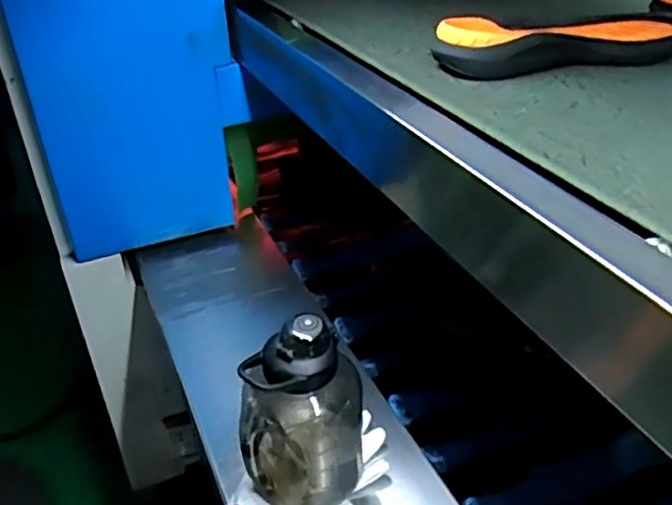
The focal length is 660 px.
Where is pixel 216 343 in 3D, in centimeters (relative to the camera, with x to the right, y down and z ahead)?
(-17.6, 13.2, 97.4)

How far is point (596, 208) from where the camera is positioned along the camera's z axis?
0.454 meters

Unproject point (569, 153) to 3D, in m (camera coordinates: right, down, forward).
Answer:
(0.185, -0.079, 0.527)

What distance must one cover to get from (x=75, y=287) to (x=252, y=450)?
0.592m

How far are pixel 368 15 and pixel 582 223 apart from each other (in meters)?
0.542

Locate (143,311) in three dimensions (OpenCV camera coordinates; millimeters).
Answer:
(-353, 107, 1217)

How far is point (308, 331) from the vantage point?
25.79 inches

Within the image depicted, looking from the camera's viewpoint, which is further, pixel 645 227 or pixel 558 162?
pixel 558 162

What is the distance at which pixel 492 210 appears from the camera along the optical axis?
76.5cm

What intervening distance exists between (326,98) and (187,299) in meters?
0.483

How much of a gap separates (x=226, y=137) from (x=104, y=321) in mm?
409

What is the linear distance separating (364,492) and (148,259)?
0.582m

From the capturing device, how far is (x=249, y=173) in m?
1.186

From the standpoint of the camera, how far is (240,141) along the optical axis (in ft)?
3.709

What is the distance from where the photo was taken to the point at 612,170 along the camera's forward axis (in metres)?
0.501

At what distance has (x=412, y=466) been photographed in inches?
30.26

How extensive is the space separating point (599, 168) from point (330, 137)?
31.9 cm

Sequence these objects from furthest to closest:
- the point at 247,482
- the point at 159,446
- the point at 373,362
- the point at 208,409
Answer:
1. the point at 159,446
2. the point at 373,362
3. the point at 208,409
4. the point at 247,482

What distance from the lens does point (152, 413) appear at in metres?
1.362

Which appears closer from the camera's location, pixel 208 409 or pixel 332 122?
pixel 332 122

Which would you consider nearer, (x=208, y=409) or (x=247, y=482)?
(x=247, y=482)

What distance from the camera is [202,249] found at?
3.836 ft

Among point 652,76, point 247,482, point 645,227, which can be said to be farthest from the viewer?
point 247,482
